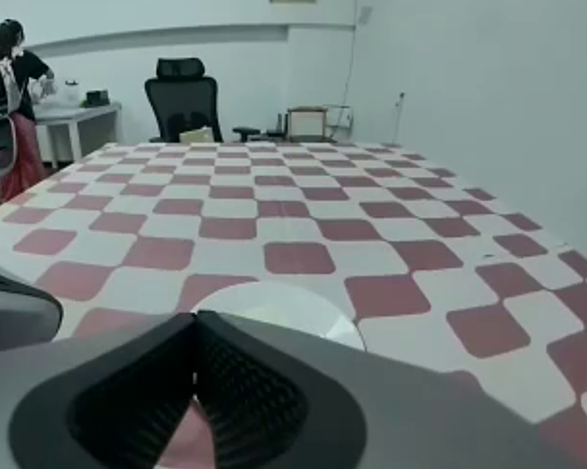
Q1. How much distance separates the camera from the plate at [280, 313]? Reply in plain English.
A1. Its depth is about 0.28 meters.

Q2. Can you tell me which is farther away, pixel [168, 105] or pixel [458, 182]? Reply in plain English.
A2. Probably pixel [168, 105].

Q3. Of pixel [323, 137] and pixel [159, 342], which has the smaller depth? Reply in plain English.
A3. Pixel [159, 342].

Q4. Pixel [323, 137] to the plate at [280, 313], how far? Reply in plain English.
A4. Approximately 2.52 meters.

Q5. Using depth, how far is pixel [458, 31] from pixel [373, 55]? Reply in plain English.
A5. Roughly 1.02 meters.

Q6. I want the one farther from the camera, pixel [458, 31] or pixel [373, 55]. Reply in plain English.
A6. pixel [373, 55]

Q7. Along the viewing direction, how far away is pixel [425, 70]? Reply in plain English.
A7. The depth is 1.74 meters.

